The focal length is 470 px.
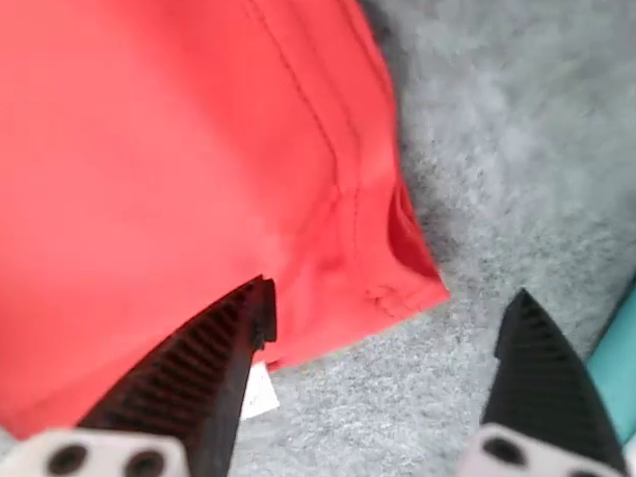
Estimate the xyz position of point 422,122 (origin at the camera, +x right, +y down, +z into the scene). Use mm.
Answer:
(30, -33, 134)

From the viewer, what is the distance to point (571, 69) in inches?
4.95

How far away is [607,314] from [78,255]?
0.19 meters

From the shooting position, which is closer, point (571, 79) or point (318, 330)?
point (571, 79)

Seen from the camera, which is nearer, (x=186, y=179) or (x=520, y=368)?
(x=520, y=368)

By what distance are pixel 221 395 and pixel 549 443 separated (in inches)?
2.24

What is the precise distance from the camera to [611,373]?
0.563 ft

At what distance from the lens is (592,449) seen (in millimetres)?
75

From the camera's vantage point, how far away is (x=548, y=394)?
8.6cm

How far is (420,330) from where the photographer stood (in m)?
0.18

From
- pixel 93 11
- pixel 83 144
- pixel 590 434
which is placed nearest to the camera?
pixel 590 434

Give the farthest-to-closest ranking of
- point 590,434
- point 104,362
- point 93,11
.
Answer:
point 104,362 > point 93,11 > point 590,434

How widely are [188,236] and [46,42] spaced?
68mm

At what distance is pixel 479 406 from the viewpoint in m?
0.20

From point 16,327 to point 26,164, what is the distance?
7.4 cm

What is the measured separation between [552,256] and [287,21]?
11.3 centimetres

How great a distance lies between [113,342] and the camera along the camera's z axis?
0.18m

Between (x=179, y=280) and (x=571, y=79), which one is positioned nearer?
(x=571, y=79)

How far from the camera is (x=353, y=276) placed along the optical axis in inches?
6.45

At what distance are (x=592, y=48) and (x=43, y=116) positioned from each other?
15.1 centimetres

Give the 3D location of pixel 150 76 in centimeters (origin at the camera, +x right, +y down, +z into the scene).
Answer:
(-4.6, -4.4, 12.7)

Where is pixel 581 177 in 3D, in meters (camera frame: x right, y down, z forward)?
(0.079, -0.019, 0.145)

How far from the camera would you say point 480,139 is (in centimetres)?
13.7
